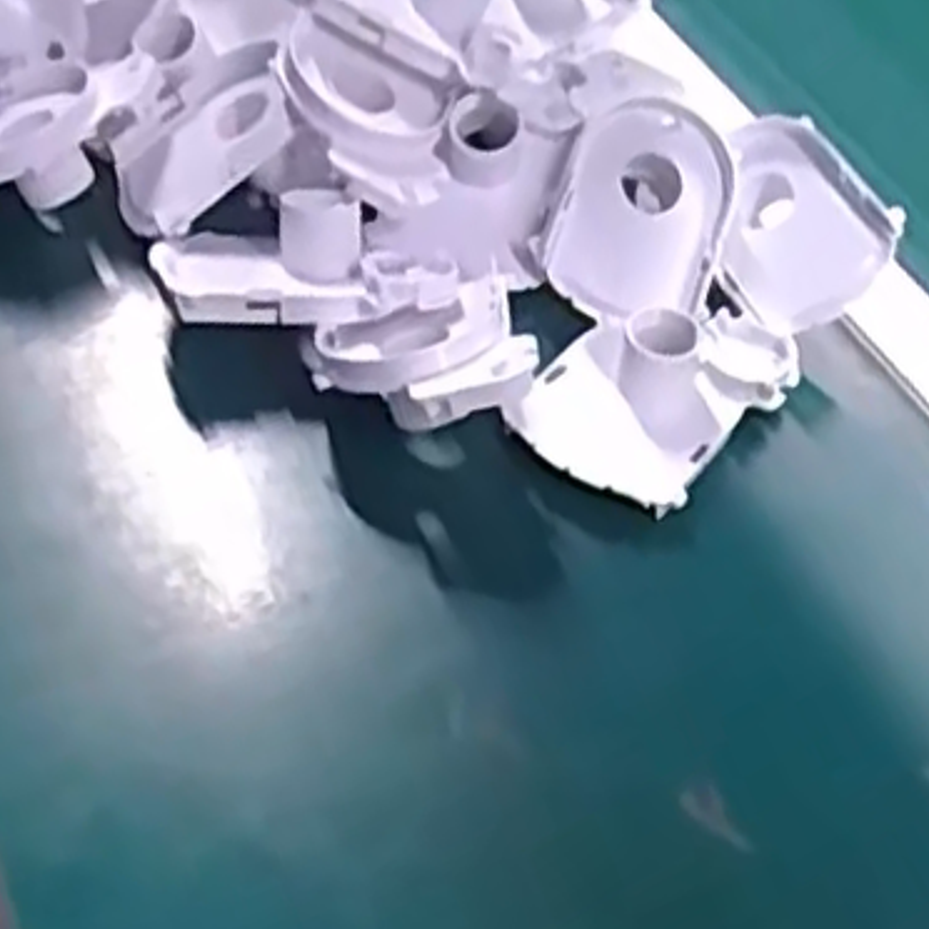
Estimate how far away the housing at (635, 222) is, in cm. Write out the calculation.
Edges: (637, 96), (635, 316)
Real size ≈ 8.3 cm
Apparent size = √((637 - 635)² + (316 - 96)²) = 220 px
Focal length ≈ 1470 px
Distance = focal length × real size / apparent size = 1470 × 8.3 / 220 = 55.5 cm
